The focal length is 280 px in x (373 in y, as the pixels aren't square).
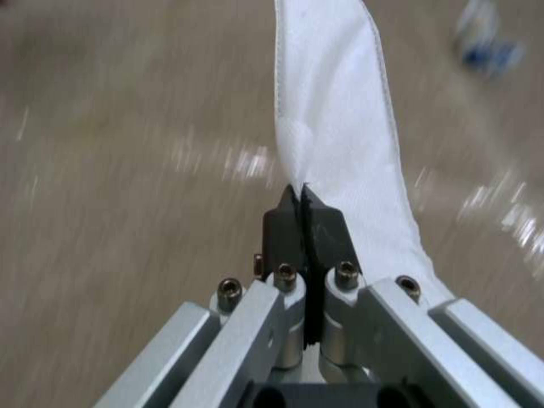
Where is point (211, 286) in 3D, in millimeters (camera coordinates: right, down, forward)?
(-65, 67, 296)

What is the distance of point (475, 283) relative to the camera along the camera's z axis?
1.104 ft

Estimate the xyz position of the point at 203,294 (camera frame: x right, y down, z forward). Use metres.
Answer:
(-0.072, 0.072, 0.289)

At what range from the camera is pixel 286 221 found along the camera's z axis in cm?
12.0

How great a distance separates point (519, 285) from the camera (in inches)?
13.47

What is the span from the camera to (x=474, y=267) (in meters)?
0.349

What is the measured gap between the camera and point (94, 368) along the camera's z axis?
245 millimetres

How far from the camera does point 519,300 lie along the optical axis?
0.330m

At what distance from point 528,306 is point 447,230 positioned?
0.104 metres

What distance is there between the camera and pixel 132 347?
0.841 feet

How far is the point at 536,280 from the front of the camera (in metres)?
0.349
